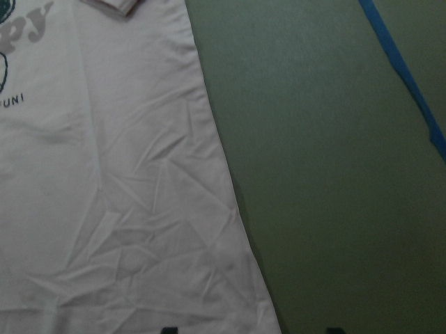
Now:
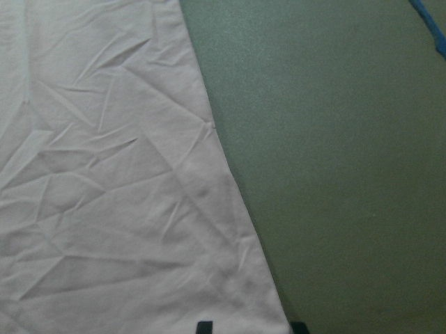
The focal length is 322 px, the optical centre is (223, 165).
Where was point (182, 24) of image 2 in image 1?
[211, 120]
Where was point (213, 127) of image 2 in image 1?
[237, 213]
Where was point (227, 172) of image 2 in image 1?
[248, 251]
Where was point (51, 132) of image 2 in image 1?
[120, 214]
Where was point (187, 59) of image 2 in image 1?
[216, 153]
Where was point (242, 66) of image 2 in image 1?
[259, 159]
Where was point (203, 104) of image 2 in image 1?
[229, 192]
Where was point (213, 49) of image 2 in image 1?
[236, 143]
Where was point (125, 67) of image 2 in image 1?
[169, 159]
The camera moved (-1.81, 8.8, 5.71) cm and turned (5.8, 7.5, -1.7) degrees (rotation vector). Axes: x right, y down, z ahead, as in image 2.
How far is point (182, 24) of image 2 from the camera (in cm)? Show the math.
In image 1: (211, 120)
Lens distortion: small
With the camera's turn undone = (211, 120) rotated by (-5.8, -7.5, 1.7) degrees = (169, 152)
Parallax in y = 152 − 24 = 128 px
Pixels from centre = 152 − 165 = -13 px
Depth = (focal length × move down − pixels from centre × move ahead) / parallax = (322 × 8.8 − (-13) × 5.71) / 128 = (2833.6 − (-74.23)) / 128 = 2907.83 / 128 = 22.7 cm
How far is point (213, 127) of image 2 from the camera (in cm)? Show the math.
In image 1: (237, 213)
Lens distortion: small
With the camera's turn undone = (237, 213) rotated by (-5.8, -7.5, 1.7) degrees = (193, 247)
Parallax in y = 247 − 127 = 120 px
Pixels from centre = 247 − 165 = 82 px
Depth = (focal length × move down − pixels from centre × move ahead) / parallax = (322 × 8.8 − 82 × 5.71) / 120 = (2833.6 − 468.22) / 120 = 2365.38 / 120 = 19.7 cm
